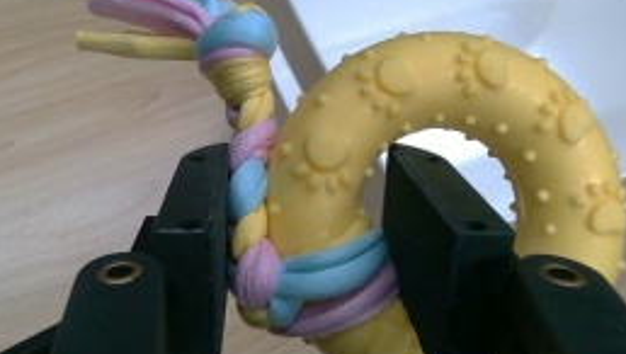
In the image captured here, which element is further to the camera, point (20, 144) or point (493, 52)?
point (20, 144)

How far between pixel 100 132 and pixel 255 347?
6.68 inches

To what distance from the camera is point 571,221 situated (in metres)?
0.095

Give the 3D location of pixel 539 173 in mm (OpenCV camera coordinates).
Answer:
(39, -1, 96)

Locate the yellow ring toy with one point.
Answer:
(566,175)

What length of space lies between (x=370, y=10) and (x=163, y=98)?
6.20 inches

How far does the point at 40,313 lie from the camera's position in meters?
0.285

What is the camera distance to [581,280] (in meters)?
0.073

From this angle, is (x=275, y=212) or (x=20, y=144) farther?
(x=20, y=144)

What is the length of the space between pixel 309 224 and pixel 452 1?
365 millimetres

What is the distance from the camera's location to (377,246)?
0.094m

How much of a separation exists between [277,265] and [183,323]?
0.020m

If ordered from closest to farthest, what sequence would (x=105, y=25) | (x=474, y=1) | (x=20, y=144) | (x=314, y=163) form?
1. (x=314, y=163)
2. (x=20, y=144)
3. (x=105, y=25)
4. (x=474, y=1)

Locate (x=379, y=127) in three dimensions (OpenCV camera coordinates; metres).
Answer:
(0.011, -0.009, 0.091)

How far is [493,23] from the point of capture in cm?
42.8

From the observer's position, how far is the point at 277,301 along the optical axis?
0.090 m

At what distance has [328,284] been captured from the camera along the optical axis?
0.088 m

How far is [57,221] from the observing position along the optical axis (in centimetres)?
30.7
